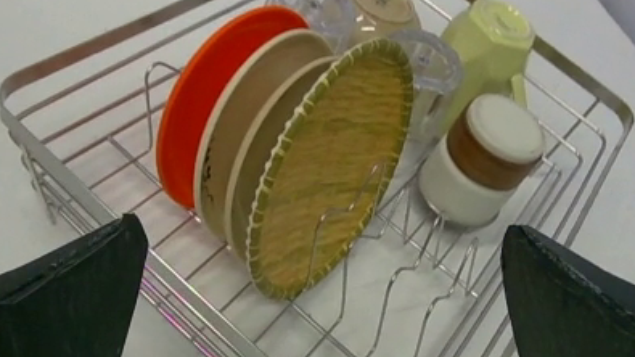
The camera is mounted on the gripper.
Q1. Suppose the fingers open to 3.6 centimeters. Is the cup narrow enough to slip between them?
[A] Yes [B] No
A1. B

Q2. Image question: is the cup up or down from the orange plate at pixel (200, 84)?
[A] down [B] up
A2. A

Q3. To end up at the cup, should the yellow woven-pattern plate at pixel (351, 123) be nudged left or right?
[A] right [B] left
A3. A

